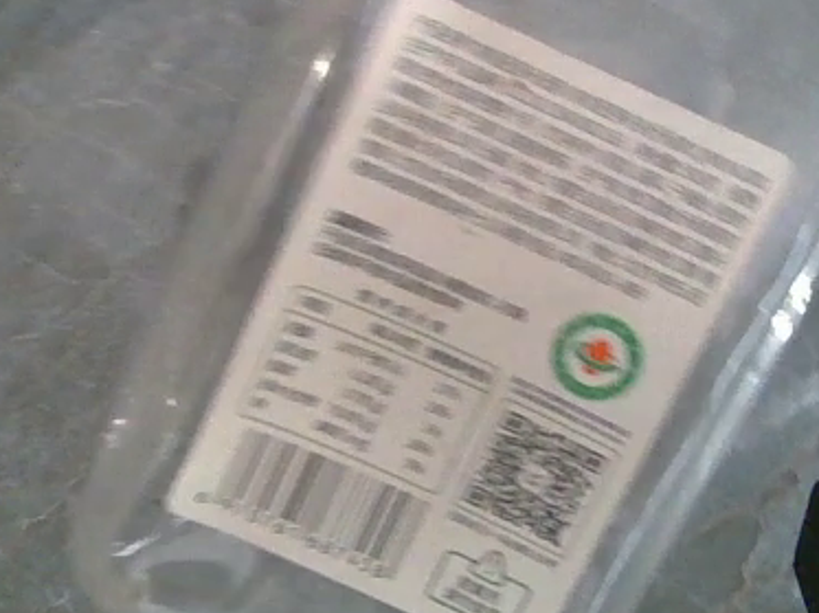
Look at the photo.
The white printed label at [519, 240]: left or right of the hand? right
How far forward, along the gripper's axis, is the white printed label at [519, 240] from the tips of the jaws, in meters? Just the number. 0.039
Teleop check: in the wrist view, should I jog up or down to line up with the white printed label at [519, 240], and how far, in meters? up 0.014
